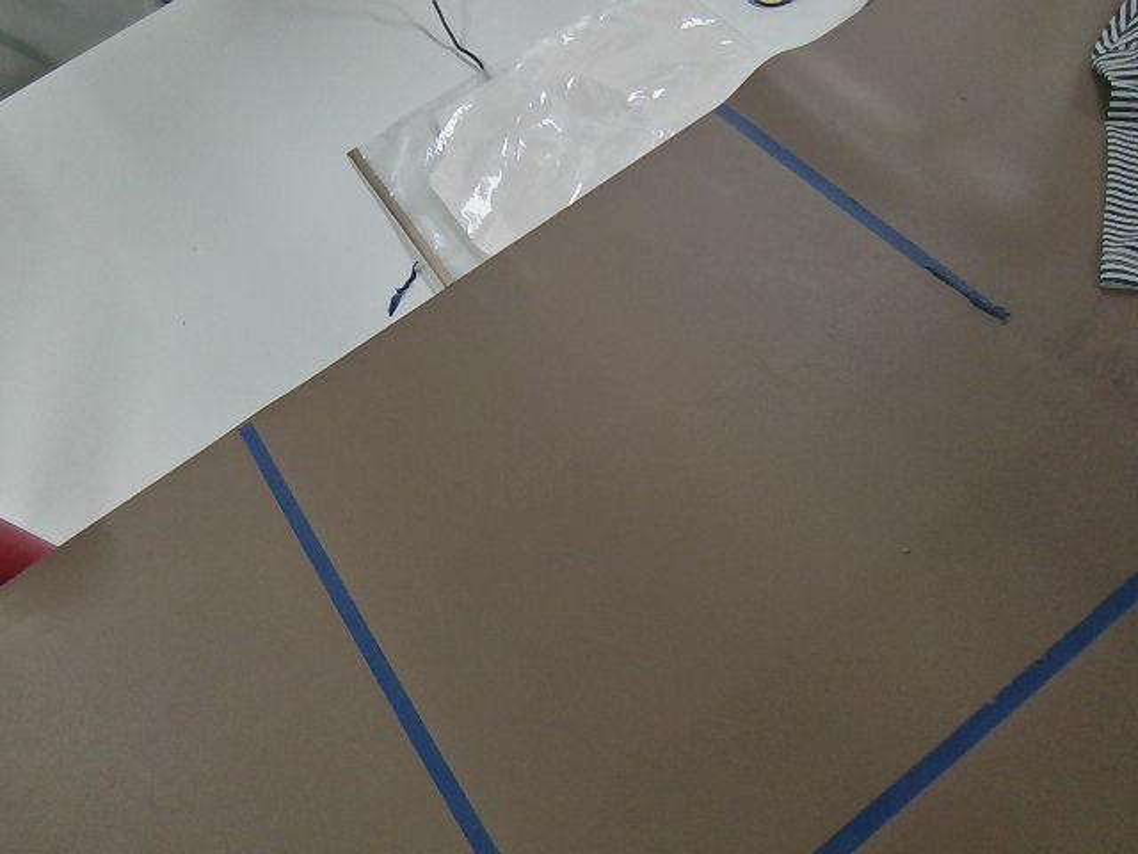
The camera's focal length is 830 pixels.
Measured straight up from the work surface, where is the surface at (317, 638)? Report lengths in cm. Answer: 0.0 cm
